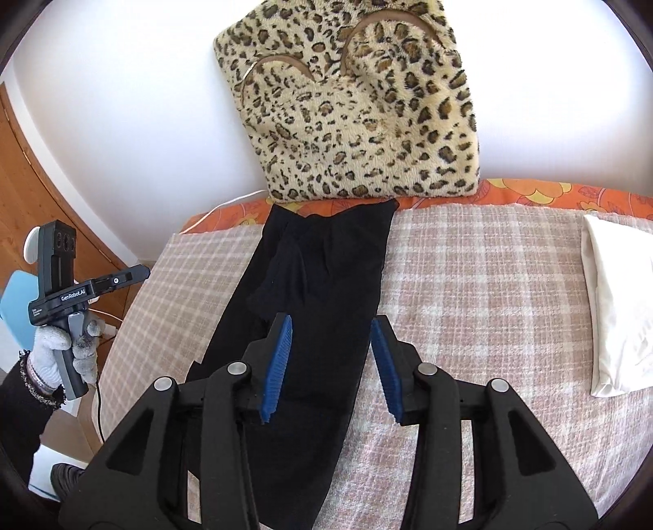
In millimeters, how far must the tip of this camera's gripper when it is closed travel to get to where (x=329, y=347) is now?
118

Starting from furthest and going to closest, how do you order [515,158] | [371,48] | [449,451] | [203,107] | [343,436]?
[203,107]
[515,158]
[371,48]
[343,436]
[449,451]

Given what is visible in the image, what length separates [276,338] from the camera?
0.094 meters

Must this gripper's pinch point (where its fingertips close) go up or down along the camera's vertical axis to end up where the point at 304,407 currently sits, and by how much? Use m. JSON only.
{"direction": "down", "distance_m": 0.103}

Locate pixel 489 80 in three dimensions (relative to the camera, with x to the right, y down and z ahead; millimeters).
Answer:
(243, -265, 247)

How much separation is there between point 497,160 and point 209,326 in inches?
20.59

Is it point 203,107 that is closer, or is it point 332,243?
point 332,243

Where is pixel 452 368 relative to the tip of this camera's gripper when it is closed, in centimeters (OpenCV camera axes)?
(10.9, 6.3, 5.9)

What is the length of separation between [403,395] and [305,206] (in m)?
0.396

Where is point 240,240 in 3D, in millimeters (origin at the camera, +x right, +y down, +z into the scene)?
(-160, -29, 439)

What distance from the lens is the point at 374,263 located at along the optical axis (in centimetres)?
27.7

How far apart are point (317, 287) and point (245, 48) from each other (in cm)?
38.5

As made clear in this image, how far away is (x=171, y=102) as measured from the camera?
414mm

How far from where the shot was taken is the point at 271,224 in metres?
0.386

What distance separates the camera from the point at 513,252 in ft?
0.744

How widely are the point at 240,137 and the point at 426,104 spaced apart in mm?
379

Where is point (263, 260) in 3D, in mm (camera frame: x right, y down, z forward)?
(-92, 5, 355)

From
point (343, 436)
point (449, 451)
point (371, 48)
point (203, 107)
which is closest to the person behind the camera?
point (449, 451)

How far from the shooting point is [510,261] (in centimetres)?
22.3

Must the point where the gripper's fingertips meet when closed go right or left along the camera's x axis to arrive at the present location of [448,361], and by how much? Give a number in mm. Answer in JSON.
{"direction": "right", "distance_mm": 107}

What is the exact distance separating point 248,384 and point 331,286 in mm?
216

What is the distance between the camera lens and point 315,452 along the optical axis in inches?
6.75

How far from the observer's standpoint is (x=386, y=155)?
324mm

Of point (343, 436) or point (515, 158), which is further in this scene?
point (515, 158)

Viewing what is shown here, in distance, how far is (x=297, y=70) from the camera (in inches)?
11.54

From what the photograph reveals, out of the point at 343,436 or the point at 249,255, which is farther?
the point at 249,255

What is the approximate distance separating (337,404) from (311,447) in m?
0.049
